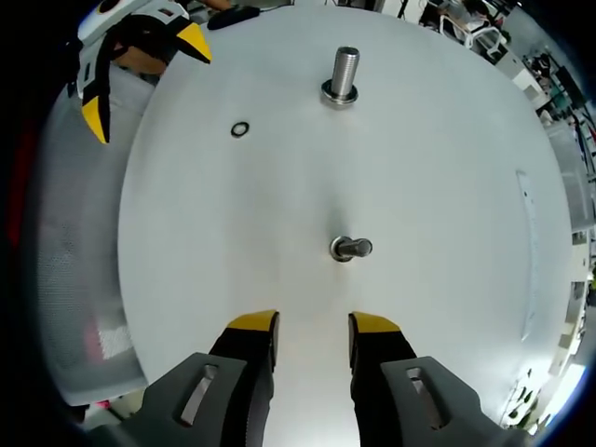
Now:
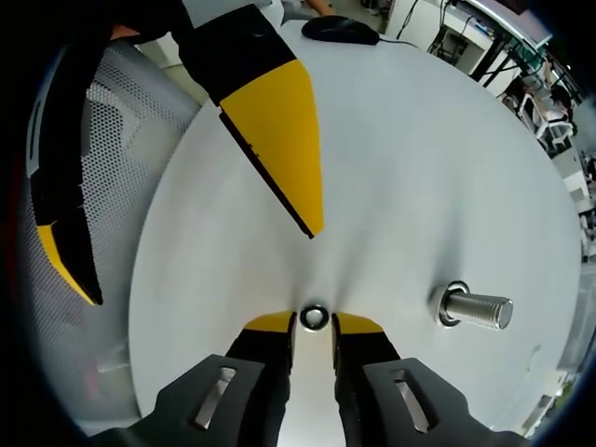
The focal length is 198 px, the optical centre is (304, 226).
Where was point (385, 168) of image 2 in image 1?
[267, 60]
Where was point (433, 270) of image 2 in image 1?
[318, 86]
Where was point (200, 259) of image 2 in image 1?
[169, 139]
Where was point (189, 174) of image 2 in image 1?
[157, 111]
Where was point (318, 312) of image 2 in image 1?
[243, 125]
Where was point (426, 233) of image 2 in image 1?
[303, 74]
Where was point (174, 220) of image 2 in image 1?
[151, 134]
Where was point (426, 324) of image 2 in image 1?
[331, 113]
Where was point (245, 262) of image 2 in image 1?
[195, 124]
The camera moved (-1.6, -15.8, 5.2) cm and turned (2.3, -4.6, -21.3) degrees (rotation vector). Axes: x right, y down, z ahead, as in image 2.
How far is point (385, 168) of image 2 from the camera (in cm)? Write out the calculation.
In image 1: (267, 60)
Lens distortion: too large to triangulate
Depth by eye ≈ 13.8 cm
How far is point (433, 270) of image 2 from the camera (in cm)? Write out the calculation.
In image 1: (318, 86)
Lens distortion: too large to triangulate
Depth by eye ≈ 12.3 cm
